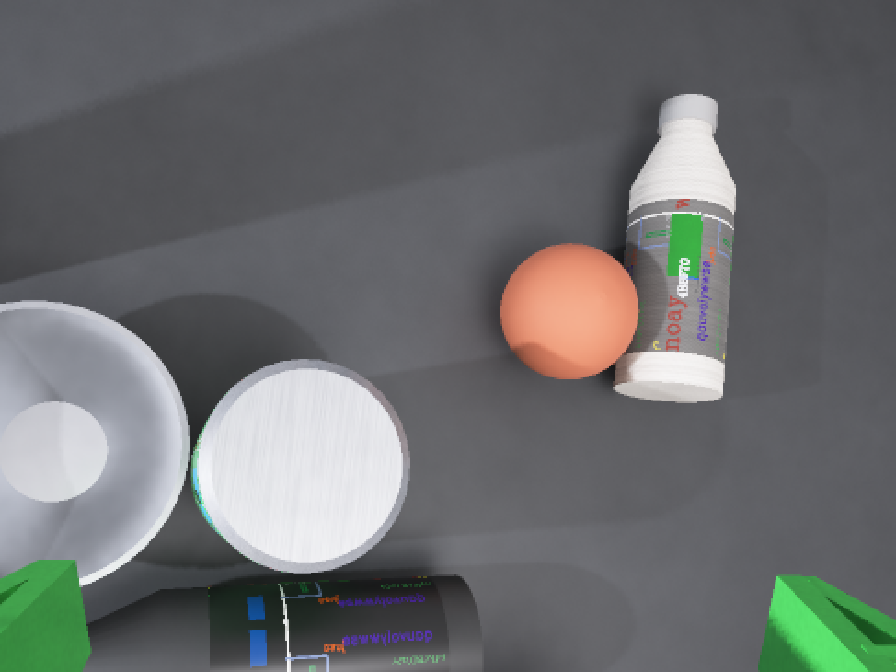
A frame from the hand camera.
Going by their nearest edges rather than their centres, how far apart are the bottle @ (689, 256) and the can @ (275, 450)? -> 5.5 in
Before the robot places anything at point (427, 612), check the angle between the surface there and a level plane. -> 37 degrees
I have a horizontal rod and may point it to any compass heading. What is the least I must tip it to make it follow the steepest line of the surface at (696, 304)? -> 10 degrees
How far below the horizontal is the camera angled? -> 68 degrees
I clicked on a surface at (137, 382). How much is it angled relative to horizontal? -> 58 degrees
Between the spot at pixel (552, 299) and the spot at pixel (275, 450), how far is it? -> 6.2 in
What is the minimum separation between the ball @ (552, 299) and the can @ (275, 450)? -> 3.6 in
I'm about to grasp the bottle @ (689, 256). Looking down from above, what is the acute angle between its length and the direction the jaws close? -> 84 degrees
